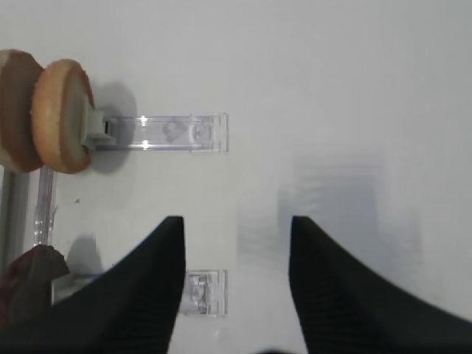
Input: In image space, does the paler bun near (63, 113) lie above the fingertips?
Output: yes
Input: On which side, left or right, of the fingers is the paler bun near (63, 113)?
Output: left
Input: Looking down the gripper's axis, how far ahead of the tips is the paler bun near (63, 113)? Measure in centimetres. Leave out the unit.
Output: 15.6
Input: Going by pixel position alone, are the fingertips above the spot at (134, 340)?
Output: yes
